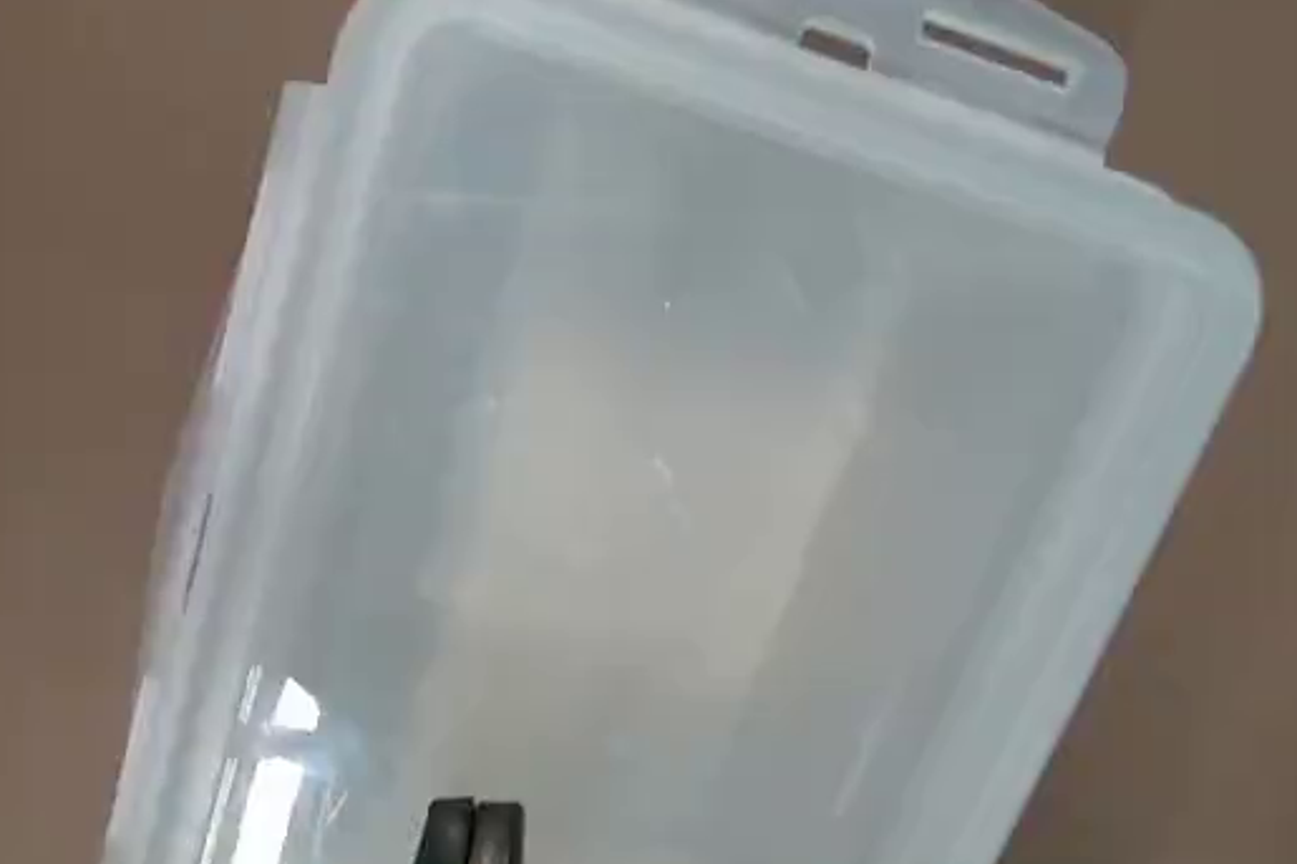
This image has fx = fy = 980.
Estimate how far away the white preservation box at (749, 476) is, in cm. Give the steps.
Real size: about 24.4 cm
Edge pixels: (209, 379), (1148, 549)
Size in the image = sqrt((1148 - 209)^2 + (549 - 379)^2) = 954 px
Distance = focal length * real size / size in the image = 980 * 24.4 / 954 = 25.1 cm
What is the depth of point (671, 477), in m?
0.280
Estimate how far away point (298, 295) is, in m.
0.224
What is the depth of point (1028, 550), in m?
0.270
